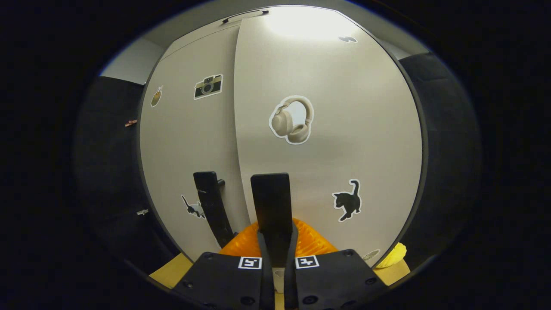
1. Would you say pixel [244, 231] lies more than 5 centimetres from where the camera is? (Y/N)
Y
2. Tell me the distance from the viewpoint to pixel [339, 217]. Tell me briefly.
Roughly 13.8 centimetres.
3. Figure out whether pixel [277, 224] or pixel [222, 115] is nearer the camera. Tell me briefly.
Pretty sure it's pixel [277, 224].
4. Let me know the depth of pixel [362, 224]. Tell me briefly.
The depth is 13.6 centimetres.
